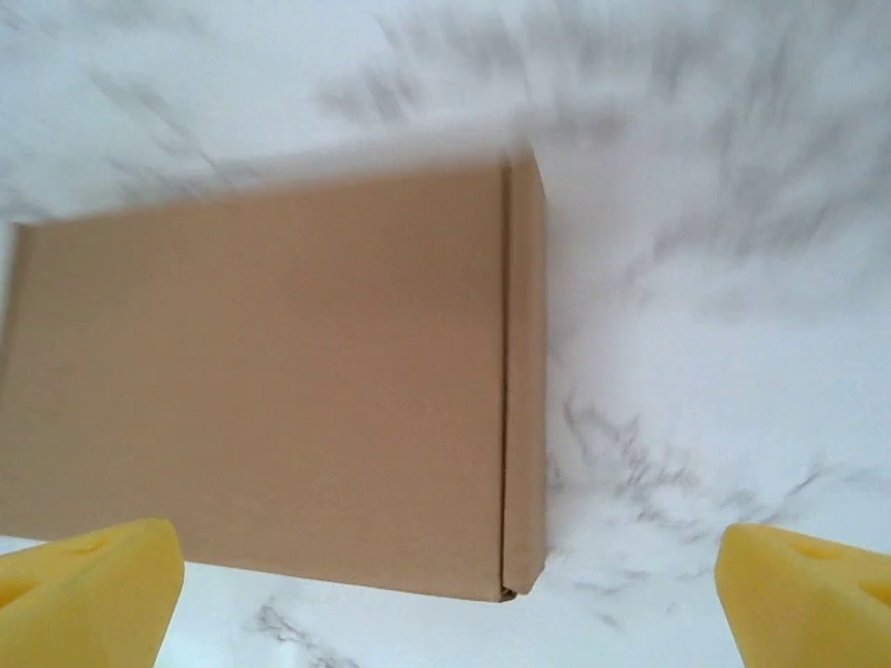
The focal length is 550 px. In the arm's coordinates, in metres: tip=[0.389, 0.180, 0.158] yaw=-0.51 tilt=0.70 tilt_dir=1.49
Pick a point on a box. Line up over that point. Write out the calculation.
Box: at (266, 377)
Where the gripper would land: (567, 490)
Offset right in the picture ~ -0.114 m
Offset up in the picture ~ 0.045 m
Picture right, in the arm's axes = (cos(yaw), sin(yaw)) = (cos(-0.51), sin(-0.51)) = (0.873, -0.488)
Picture up, in the arm's axes = (-sin(yaw), cos(yaw)) = (0.488, 0.873)
Move = offset right * picture right + offset up * picture up = -0.114 * (0.873, -0.488) + 0.045 * (0.488, 0.873) = (-0.078, 0.095) m
Goal = tip + move = (0.389, 0.180) + (-0.078, 0.095) = (0.311, 0.275) m
Length of the move = sqrt((-0.078)**2 + 0.095**2) = 0.123 m
Lined up before moving (within 0.02 m)? 0.123 >= 0.02, so no
